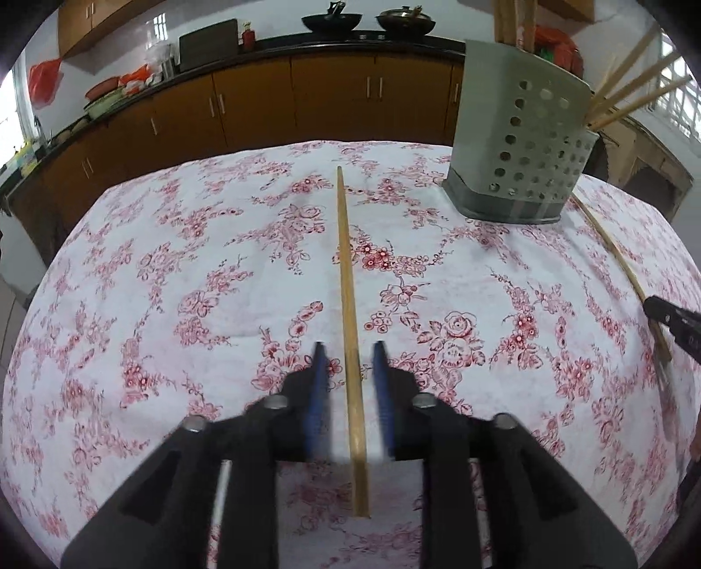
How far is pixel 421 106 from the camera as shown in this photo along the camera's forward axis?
1.087m

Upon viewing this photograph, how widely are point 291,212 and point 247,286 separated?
7.7 cm

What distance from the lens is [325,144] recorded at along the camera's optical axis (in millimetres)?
291

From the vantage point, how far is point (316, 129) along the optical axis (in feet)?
3.855

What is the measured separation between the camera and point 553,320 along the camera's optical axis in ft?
0.461

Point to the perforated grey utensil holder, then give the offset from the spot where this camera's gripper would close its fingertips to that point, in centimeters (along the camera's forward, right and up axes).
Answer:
(522, 149), offset (1.9, 12.7, 13.5)

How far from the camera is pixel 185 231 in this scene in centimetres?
19.7

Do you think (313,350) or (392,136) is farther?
(392,136)

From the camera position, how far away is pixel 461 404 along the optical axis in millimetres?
114

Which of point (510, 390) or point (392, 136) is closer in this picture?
point (510, 390)

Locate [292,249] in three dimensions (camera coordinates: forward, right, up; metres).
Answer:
(0.179, -0.039, 0.025)

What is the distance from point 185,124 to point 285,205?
137.5 cm

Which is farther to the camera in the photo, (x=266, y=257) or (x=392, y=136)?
(x=392, y=136)

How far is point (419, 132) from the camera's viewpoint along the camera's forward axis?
1205mm

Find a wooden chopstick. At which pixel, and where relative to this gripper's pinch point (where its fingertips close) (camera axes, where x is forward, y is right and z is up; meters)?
(348, 307), offset (0.020, 0.000, 0.023)

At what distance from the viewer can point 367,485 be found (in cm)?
9.2

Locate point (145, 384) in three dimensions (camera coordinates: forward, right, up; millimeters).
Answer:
(114, -118, -57)

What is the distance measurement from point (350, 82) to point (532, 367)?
1.318 metres

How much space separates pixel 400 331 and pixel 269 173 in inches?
8.14
